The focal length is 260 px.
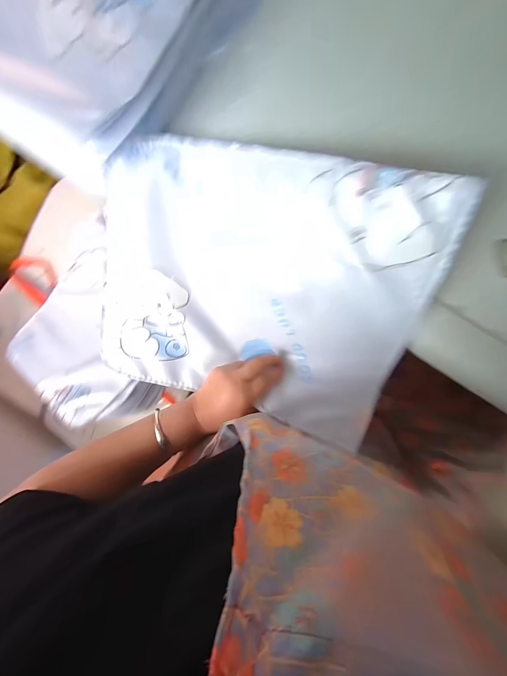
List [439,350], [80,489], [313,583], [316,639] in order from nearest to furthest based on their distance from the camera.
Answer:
[316,639]
[313,583]
[80,489]
[439,350]

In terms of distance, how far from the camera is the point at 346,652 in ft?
0.40

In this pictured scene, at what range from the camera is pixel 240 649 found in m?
0.12

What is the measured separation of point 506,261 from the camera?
276mm

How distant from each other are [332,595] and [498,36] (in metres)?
0.52

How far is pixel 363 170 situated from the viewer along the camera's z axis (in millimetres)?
243

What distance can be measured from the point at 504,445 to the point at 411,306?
0.35 m

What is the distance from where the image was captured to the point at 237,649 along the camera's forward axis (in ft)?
0.38

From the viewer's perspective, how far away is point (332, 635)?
4.94 inches

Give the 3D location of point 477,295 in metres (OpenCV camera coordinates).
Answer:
(0.260, -0.050, 0.302)

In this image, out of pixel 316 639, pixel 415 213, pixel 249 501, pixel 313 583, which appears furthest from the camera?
pixel 415 213

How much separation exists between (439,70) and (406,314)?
303mm

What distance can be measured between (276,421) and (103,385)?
0.46m

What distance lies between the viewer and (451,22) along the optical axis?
0.29 m

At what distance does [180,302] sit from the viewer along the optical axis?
373 millimetres

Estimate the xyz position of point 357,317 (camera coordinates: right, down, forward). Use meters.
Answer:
(0.123, -0.024, 0.308)

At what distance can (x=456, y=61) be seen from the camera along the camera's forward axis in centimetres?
30.0

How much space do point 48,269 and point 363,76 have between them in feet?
3.28

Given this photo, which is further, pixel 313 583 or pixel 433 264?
pixel 433 264

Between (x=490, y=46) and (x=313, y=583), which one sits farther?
(x=490, y=46)

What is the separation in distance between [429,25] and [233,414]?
0.52 m

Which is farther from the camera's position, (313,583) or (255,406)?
(255,406)

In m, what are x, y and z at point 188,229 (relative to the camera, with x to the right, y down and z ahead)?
(-0.085, -0.142, 0.342)
